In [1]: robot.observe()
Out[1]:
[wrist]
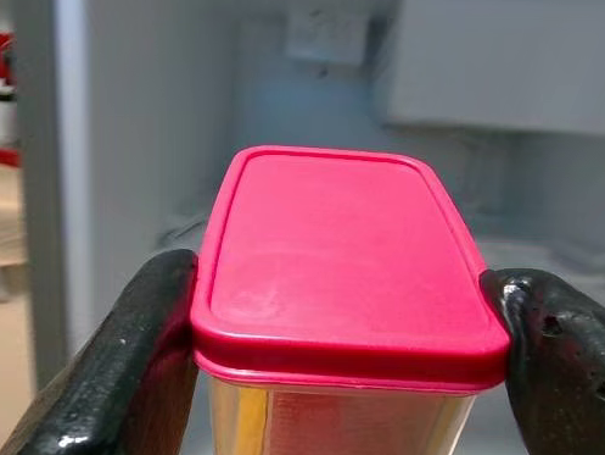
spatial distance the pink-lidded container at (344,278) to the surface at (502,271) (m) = 0.03
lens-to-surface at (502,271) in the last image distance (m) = 0.09
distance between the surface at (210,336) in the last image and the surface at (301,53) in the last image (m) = 0.49
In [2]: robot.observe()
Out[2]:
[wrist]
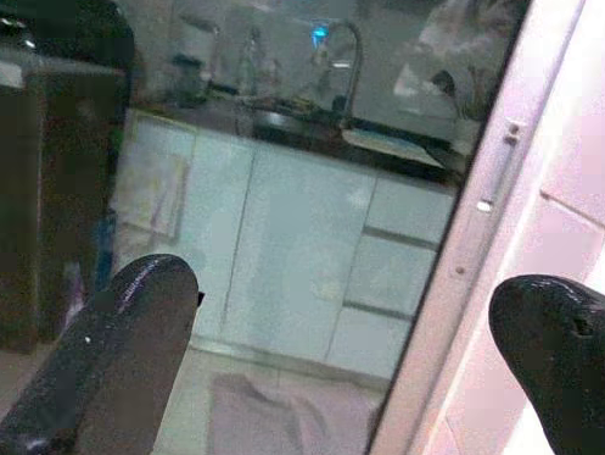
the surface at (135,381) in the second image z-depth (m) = 0.07
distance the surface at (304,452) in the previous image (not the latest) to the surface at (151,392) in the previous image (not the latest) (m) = 0.04
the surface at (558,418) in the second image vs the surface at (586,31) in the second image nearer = surface at (558,418) in the second image
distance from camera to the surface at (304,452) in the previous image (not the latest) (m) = 0.09
